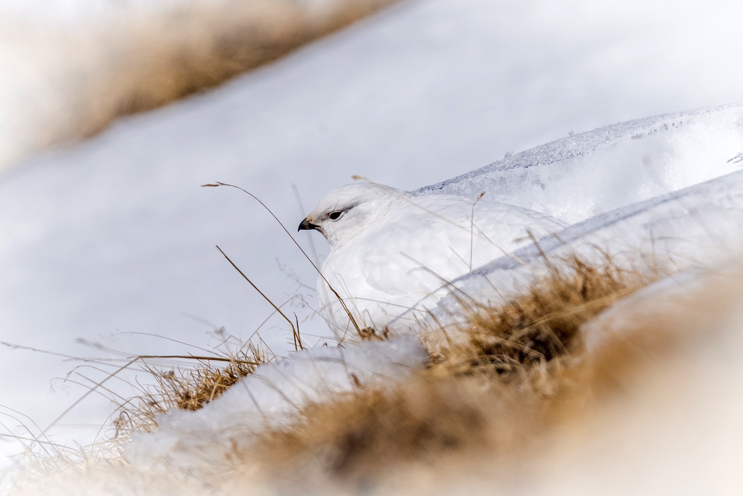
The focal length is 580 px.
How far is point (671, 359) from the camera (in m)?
0.264
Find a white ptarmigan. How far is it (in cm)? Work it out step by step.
Location: (406, 248)
Edge pixels: (322, 270), (565, 223)
Span in pixels = √((565 − 322)² + (270 − 223)²) = 248 px
Actual span ≈ 26.0 cm
Distance = focal length × actual span / span in pixels = 580 × 26.0 / 248 = 60.8 cm
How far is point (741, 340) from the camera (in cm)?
26.2
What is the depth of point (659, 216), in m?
0.398
